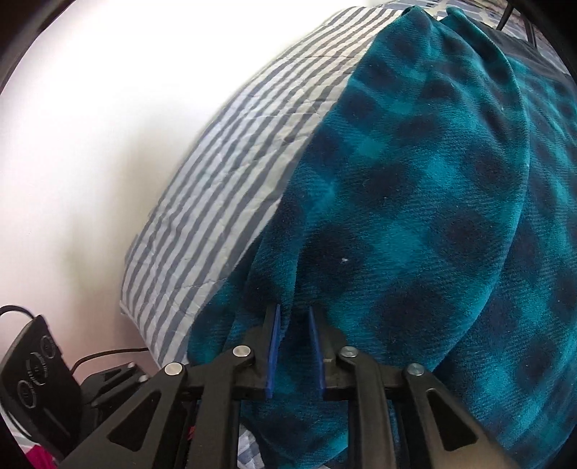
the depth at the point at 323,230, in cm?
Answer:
12.1 centimeters.
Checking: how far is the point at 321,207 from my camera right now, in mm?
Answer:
124 millimeters.
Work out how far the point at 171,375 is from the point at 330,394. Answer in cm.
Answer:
5.7 centimeters.
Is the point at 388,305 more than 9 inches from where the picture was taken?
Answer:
No.
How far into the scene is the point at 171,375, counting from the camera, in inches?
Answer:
2.4 inches.
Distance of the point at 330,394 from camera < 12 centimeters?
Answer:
Yes.
